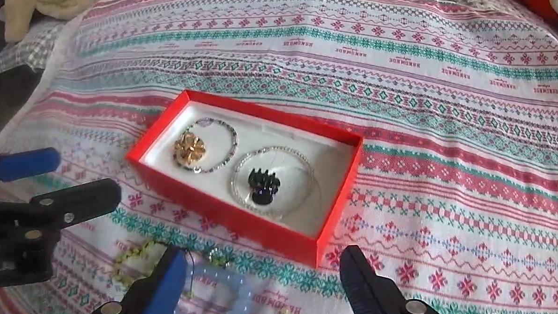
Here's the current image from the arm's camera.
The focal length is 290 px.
Q: Verify: width of the small gold charm at (187, 148) > 5 centimetres? (yes/no)
A: No
Q: What depth would a depth sensor at the camera report for the red box? Round it. Say it as you would aloud.
A: Nineteen centimetres
